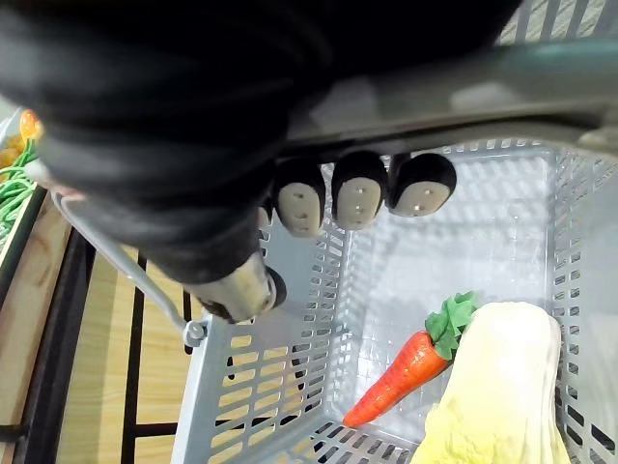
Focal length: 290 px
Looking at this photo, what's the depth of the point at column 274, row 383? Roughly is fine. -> About 25 cm.
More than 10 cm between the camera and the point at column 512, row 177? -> Yes.
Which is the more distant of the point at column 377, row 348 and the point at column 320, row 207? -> The point at column 377, row 348.
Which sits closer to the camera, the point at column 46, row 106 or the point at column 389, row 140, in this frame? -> The point at column 46, row 106.
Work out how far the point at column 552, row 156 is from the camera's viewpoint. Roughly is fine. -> About 27 cm.
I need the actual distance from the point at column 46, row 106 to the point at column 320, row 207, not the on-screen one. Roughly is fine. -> About 6 cm.
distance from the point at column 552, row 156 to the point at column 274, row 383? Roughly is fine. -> About 32 cm.
